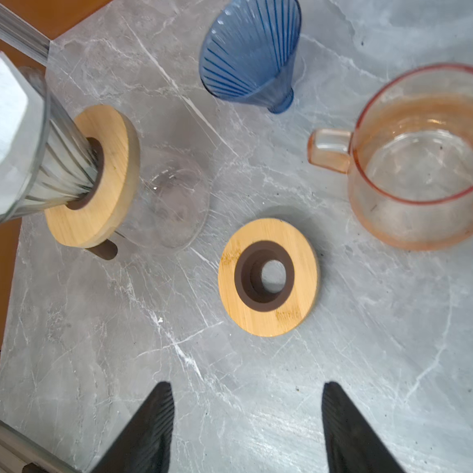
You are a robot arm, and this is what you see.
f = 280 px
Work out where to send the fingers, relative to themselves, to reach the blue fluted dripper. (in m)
0.00 meters to the left; 0.11 meters up; 0.26 meters forward.

